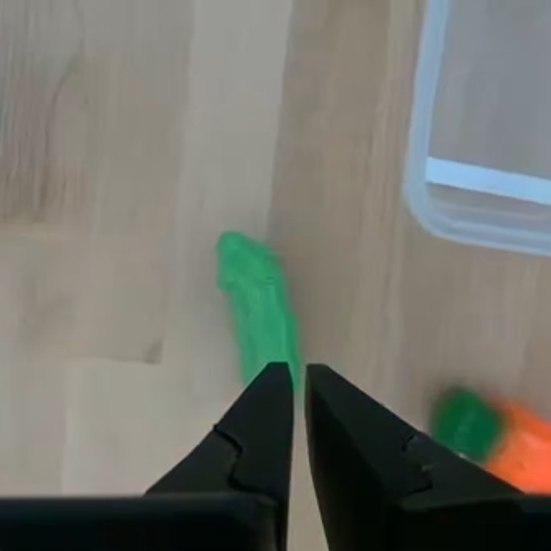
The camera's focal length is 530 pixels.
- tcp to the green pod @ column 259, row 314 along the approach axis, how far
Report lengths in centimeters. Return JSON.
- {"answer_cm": 14.6}
